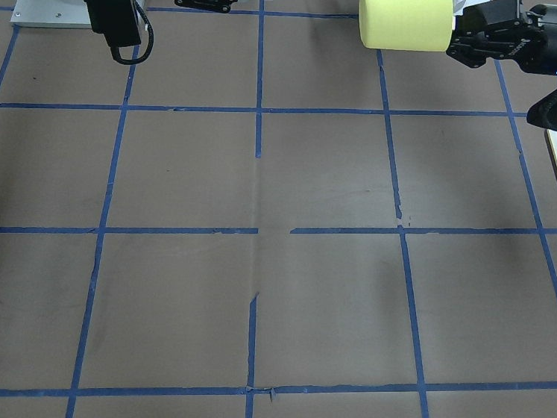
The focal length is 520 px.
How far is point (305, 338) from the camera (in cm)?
77.3
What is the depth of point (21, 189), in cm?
86.7
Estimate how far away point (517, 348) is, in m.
0.776
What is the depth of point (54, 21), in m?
1.039
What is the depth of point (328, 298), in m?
0.802
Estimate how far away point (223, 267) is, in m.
0.821
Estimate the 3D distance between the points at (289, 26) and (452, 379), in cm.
71.7
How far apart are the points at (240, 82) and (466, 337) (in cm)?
59.0
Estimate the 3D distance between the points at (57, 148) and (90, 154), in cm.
5.9
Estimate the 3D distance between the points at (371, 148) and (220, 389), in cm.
46.8
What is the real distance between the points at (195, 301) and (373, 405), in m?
0.300
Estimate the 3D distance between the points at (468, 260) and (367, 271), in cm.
16.7
